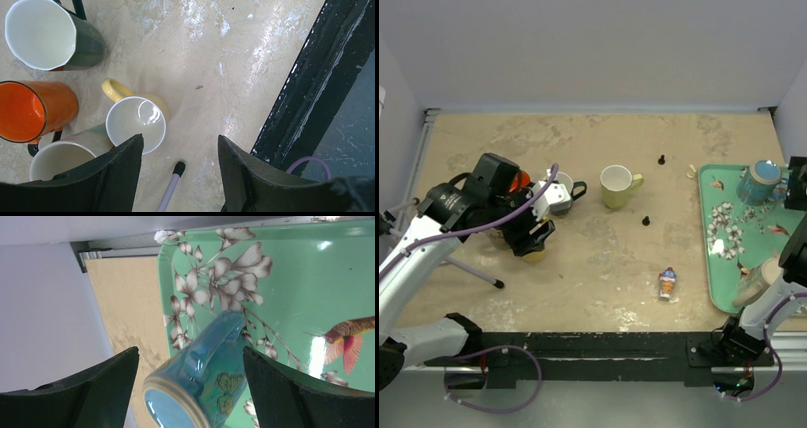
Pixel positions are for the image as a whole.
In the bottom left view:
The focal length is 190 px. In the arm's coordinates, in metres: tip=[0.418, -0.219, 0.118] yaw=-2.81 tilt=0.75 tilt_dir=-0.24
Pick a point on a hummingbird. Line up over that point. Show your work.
Hummingbird: pixel (344, 331)
Where the gripper would land: (201, 349)
Gap right in the image ≈ 0.092 m
Gap up in the image ≈ 0.010 m
Image right, in the arm's axes = (cos(yaw), sin(yaw)) = (cos(-2.81), sin(-2.81)) = (-0.946, -0.326)
Image up, in the arm's axes = (-sin(yaw), cos(yaw)) = (0.326, -0.946)
Move = gap right * image right + gap up * image up = 0.092 * (-0.946, -0.326) + 0.010 * (0.326, -0.946) = (-0.084, -0.039) m
Goal = tip + move = (0.418, -0.219) + (-0.084, -0.039) = (0.334, -0.258) m
Length of the move = sqrt((-0.084)^2 + (-0.039)^2) = 0.093 m
Lined up to begin with (within 0.02 m)? 0.093 >= 0.02, so no
